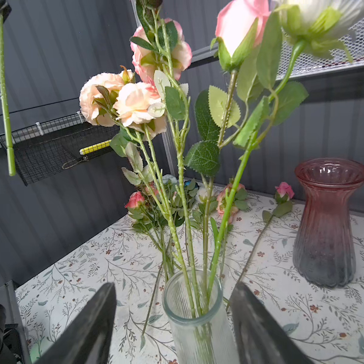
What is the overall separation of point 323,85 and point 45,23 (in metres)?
0.783

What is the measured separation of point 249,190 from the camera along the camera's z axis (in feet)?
2.564

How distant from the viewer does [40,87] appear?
59.2 cm

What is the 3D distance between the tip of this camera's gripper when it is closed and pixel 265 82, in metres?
0.162

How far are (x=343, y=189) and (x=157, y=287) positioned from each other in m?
0.407

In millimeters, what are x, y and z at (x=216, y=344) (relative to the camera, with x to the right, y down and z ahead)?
(34, 152, 209)

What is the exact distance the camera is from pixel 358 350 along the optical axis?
0.320 metres

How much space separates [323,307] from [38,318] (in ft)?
1.978

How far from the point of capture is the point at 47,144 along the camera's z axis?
612 mm

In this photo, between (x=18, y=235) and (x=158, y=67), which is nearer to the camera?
(x=158, y=67)

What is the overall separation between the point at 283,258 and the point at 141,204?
0.463m

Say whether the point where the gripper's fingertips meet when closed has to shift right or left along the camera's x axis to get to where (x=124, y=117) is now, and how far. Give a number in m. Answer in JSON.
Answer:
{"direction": "left", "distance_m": 0.072}

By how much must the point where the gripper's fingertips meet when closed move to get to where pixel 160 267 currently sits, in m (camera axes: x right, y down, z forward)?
(-0.049, 0.155, 0.426)

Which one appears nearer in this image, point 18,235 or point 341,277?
point 341,277

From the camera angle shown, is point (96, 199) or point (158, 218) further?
point (96, 199)

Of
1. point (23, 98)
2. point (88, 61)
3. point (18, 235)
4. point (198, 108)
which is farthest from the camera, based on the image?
point (88, 61)

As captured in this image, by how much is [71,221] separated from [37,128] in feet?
1.018

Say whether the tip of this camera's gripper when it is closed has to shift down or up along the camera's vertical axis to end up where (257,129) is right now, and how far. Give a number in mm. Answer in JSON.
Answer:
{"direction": "up", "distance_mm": 86}

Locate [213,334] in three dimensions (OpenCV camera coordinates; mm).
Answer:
(30, 140, 205)

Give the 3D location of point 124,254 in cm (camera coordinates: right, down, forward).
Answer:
(-17.2, 20.0, 60.7)

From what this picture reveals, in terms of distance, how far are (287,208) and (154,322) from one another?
44.0cm

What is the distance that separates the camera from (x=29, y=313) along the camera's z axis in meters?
0.493

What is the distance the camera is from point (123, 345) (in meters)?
0.387

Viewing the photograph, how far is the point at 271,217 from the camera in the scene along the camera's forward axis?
596 millimetres

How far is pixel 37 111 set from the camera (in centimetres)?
59.2

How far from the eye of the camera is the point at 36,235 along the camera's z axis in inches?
25.51

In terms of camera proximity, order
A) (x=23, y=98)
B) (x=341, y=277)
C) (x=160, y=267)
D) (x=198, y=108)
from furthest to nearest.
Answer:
(x=23, y=98), (x=160, y=267), (x=341, y=277), (x=198, y=108)
